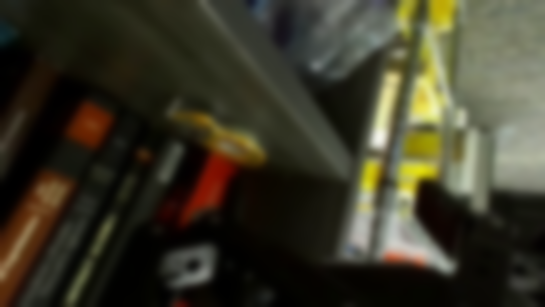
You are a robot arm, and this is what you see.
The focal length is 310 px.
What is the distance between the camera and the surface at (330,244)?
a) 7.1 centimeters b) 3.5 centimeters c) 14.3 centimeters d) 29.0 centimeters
d

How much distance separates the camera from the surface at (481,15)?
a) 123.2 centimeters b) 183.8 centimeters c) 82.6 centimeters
b

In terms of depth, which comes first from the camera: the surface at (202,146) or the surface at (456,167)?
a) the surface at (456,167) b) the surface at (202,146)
b

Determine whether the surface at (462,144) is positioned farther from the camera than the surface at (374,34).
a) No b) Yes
b

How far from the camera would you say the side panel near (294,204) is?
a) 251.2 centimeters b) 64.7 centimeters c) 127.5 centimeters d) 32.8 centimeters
d

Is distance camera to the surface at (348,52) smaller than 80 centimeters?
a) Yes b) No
a

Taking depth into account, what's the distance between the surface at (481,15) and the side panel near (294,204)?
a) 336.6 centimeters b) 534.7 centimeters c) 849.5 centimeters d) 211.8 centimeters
d

